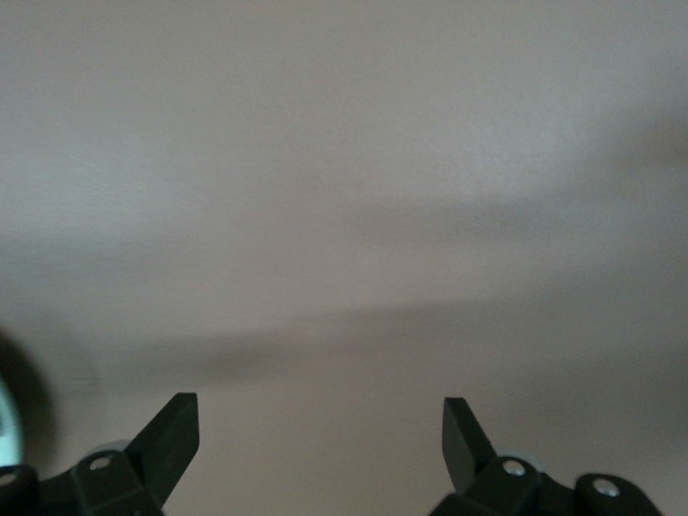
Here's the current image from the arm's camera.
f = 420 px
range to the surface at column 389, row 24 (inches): 11.1
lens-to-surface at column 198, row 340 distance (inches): 11.8
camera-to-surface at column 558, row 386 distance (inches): 13.0
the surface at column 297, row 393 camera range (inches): 12.3
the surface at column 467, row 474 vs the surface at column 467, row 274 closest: surface at column 467, row 474
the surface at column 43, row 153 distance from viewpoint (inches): 10.8
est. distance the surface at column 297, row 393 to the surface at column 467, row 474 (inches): 8.2
